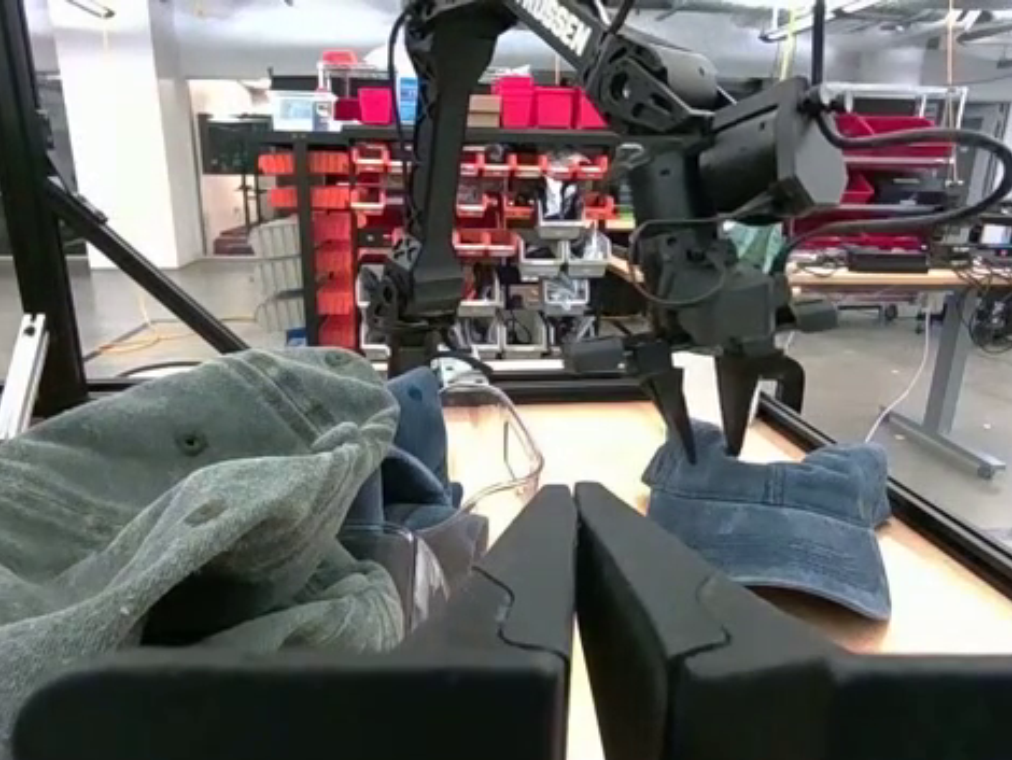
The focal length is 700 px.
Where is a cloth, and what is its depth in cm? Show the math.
Pixel: (780, 519)
Edges: (650, 501), (872, 531)
Size in pixels = √((872 - 650)² + (531 - 501)²) = 224 px
Actual size ≈ 14.4 cm
Depth = focal length × actual size / size in pixels = 700 × 14.4 / 224 = 45.0 cm
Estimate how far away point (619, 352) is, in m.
0.45
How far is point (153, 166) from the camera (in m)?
4.63
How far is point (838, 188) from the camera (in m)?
0.41
